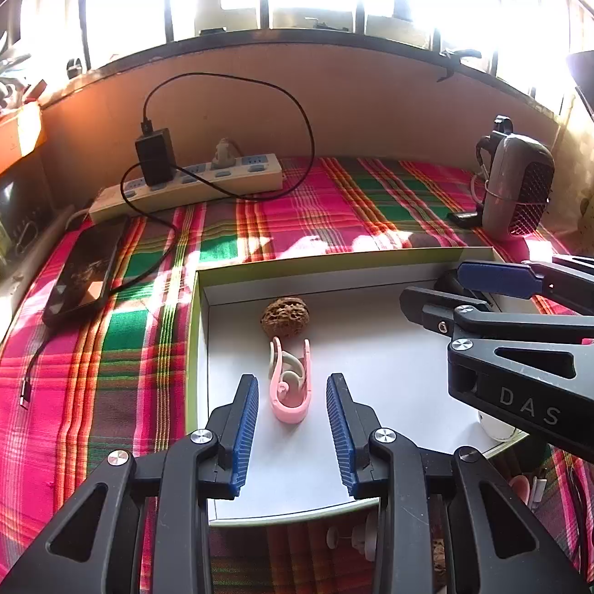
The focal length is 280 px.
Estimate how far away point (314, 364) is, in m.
0.168
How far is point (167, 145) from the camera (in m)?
0.275
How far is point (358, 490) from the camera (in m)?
0.063
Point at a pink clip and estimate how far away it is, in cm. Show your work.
Location: (292, 384)
Opposite edges: (270, 380), (310, 380)
Span in pixels = 310 − 270 = 40 px
Real span ≈ 2.1 cm
Depth = focal length × real span / span in pixels = 280 × 2.1 / 40 = 14.7 cm
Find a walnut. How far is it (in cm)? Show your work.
Location: (284, 318)
Opposite edges: (261, 325), (307, 309)
Span in pixels = √((307 − 261)² + (325 − 309)²) = 49 px
Real span ≈ 2.9 cm
Depth = focal length × real span / span in pixels = 280 × 2.9 / 49 = 16.6 cm
